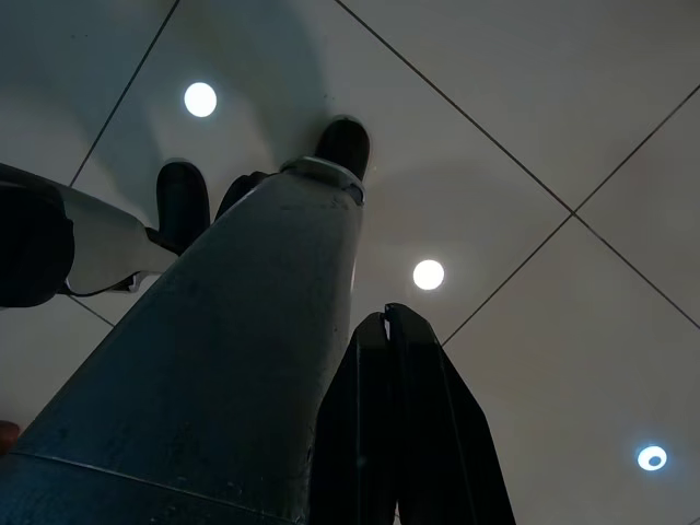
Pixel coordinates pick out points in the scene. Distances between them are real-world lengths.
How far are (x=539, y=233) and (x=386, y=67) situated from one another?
0.301 m

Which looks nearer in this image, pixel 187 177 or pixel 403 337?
pixel 403 337

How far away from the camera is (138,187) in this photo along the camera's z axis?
59.8 centimetres

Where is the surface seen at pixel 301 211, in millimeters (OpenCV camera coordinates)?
(-18, -17, 170)

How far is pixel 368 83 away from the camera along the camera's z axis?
0.550 metres

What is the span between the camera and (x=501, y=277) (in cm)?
62.6

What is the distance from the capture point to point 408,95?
21.83 inches

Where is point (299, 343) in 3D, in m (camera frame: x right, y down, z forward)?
(-0.013, 0.022, 0.112)

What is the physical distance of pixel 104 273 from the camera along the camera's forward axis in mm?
385

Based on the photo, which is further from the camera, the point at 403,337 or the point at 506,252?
the point at 506,252

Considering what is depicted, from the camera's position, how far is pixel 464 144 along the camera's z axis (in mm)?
572

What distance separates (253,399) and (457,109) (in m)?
0.539

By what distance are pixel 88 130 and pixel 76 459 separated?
2.021 ft

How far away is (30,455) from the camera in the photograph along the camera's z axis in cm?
8.2

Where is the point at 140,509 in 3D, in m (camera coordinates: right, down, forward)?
(-0.035, 0.043, 0.074)

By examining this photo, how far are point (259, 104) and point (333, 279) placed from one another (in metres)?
0.471

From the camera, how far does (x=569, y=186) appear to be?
0.581 metres

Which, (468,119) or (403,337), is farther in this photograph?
(468,119)

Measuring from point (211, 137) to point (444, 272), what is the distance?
36.2cm

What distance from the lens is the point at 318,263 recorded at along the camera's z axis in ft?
0.481

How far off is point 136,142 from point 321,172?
16.85 inches
